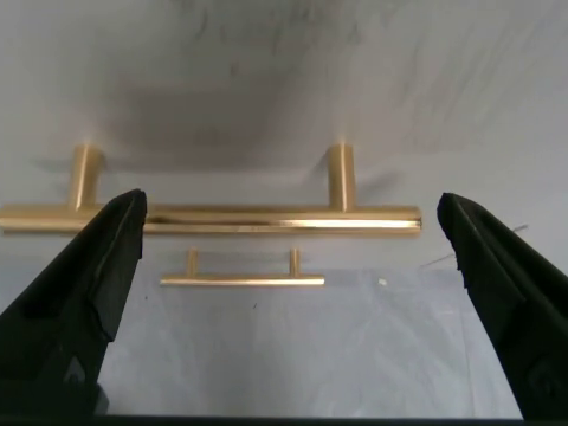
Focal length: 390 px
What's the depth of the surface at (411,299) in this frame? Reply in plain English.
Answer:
Relative to the camera, the surface at (411,299) sits at a depth of 56.9 centimetres.
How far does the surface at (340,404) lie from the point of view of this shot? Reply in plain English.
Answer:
From where the picture was taken, the surface at (340,404) is about 52.1 centimetres away.
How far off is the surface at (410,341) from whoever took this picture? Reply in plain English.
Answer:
The camera is separated from the surface at (410,341) by 55.2 centimetres.
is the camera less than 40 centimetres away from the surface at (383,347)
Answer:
No
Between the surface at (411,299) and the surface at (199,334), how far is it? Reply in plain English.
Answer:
The estimated distance from the surface at (411,299) to the surface at (199,334) is 30.7 centimetres.
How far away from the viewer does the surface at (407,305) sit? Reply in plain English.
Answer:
The range from the camera to the surface at (407,305) is 56.6 centimetres.
